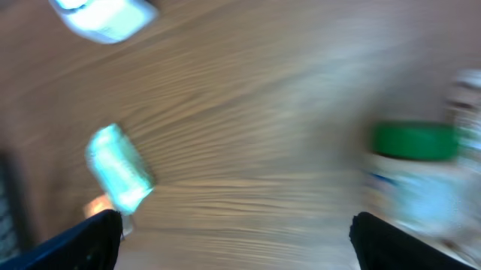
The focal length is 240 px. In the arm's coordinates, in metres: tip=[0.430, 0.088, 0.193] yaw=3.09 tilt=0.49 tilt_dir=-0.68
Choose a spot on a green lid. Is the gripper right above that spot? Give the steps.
Green lid: at (418, 141)
Going straight down, the gripper lands at: (309, 142)
Error right in the image ≈ 0.089 m
Error up in the image ≈ 0.016 m
Image right, in the arm's axes = (cos(yaw), sin(yaw)) = (cos(3.09), sin(3.09)) = (-0.999, 0.052)
Image up, in the arm's axes = (-sin(yaw), cos(yaw)) = (-0.052, -0.999)
Move = error right · image right + error up · image up = 0.089 · (-0.999, 0.052) + 0.016 · (-0.052, -0.999) = (-0.090, -0.011) m
New position = tip + move = (0.430, 0.088) + (-0.090, -0.011) = (0.340, 0.077) m
Length of the move = √((-0.090)² + (-0.011)²) = 0.091 m
Lined up (within 0.02 m)? 0.091 ≥ 0.02, so no
